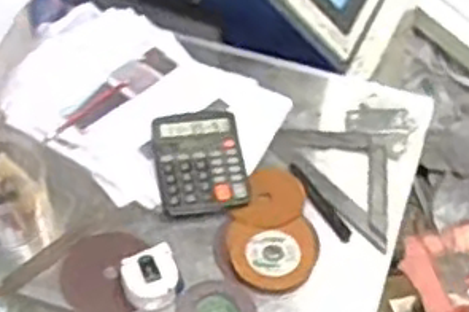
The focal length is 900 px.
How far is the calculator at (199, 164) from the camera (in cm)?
118.0
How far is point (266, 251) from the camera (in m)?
1.113
